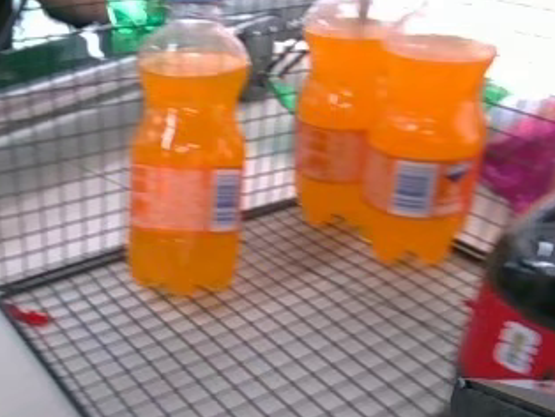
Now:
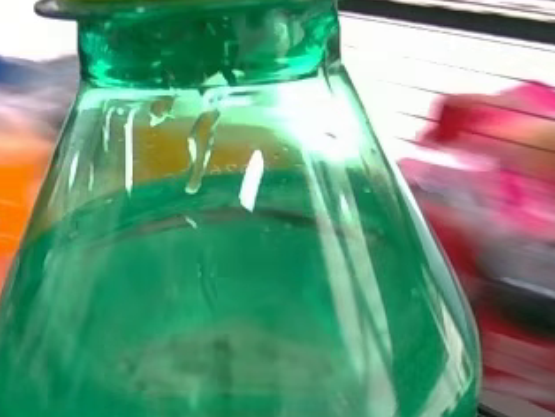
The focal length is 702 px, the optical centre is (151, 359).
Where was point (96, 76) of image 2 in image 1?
moved
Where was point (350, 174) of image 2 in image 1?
moved
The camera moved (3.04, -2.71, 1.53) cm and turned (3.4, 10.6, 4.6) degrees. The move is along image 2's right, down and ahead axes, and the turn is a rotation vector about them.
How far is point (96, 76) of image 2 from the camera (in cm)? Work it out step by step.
Match in image 1: it moved, so can't triangulate
Estimated depth ≈ 6.8 cm
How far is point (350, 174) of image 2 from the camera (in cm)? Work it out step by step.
Match in image 1: it moved, so can't triangulate
Estimated depth ≈ 6.7 cm
